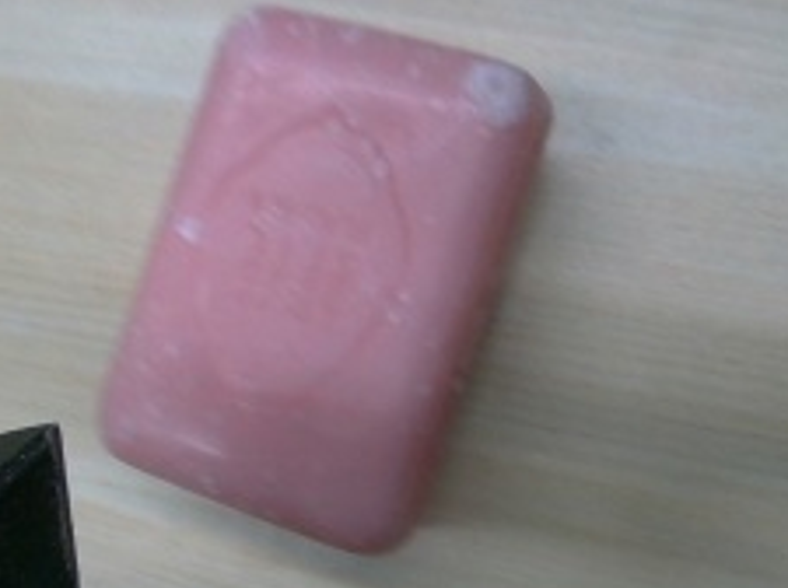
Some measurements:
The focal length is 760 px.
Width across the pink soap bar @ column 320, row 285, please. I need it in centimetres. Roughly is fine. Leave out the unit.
5

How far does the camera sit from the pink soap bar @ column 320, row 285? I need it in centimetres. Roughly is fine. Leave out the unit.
11

